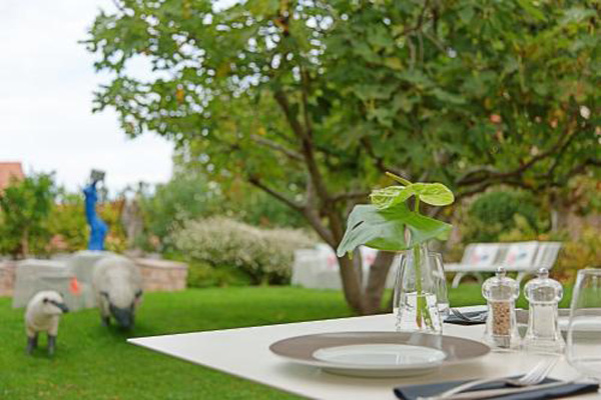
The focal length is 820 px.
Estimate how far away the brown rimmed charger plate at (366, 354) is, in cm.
119.2
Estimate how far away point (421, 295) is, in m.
1.413
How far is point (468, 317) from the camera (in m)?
1.631
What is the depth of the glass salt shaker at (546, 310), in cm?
127.6
